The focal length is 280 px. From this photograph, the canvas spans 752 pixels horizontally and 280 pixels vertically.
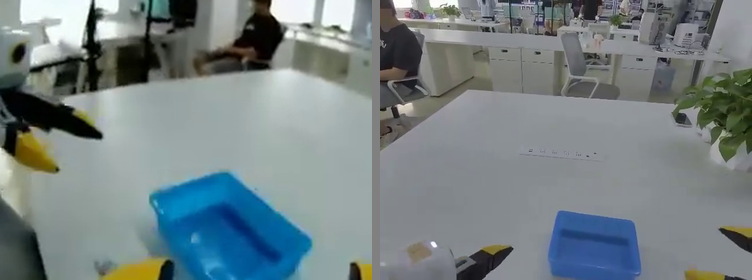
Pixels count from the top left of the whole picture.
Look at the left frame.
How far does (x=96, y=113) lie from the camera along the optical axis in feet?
2.319

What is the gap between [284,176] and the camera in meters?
0.471

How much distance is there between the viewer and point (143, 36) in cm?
216.6

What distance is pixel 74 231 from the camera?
35.0 cm

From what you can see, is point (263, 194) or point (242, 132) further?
point (242, 132)

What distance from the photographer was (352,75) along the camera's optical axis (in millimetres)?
2400

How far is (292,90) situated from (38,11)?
378.0cm

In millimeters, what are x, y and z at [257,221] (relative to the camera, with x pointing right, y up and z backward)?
(88, -105, -339)

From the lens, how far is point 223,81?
99.4cm

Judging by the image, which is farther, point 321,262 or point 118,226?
point 118,226

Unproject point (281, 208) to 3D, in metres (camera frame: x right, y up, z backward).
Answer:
(0.141, -0.105, -0.397)

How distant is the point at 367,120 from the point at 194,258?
726mm

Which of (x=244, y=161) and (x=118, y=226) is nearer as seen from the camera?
(x=118, y=226)

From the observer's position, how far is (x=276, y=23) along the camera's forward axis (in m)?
2.039

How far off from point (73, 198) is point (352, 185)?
0.479m

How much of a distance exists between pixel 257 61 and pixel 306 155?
177.4 centimetres

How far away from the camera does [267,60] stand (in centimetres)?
216.3

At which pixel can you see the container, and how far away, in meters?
(227, 238), 0.344 meters
